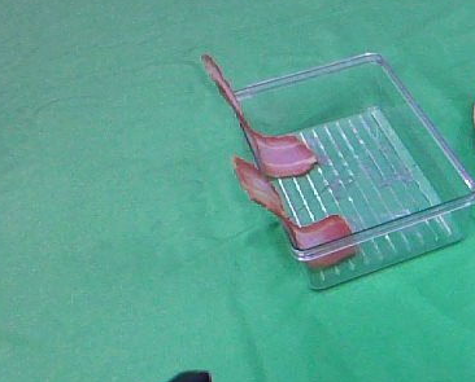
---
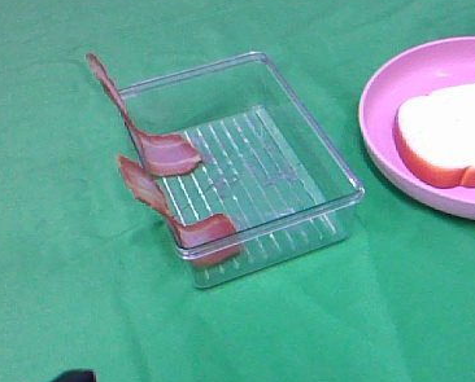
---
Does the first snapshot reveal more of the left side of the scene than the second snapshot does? Yes.
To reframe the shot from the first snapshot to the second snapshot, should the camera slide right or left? Right.
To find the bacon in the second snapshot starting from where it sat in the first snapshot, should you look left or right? Left.
